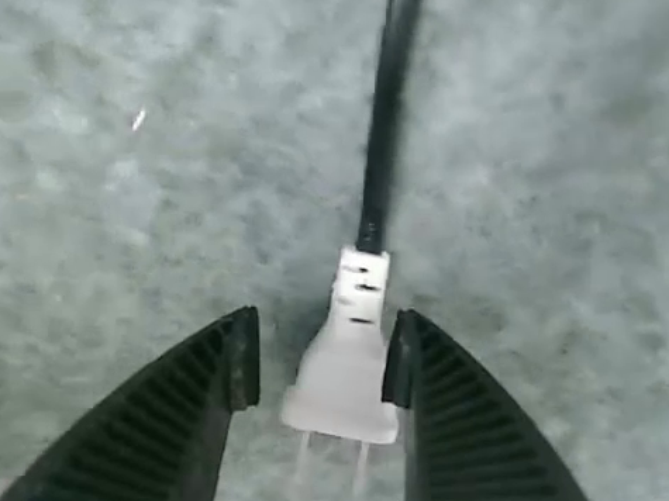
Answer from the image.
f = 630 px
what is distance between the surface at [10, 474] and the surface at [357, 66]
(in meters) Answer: approx. 0.117 meters
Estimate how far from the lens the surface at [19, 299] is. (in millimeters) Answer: approx. 124 millimeters
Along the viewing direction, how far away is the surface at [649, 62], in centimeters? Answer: approx. 12.0 centimeters
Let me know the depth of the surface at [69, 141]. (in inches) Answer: approx. 4.4 inches
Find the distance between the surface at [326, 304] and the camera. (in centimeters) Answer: approx. 13.4 centimeters
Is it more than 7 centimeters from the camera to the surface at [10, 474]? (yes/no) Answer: yes
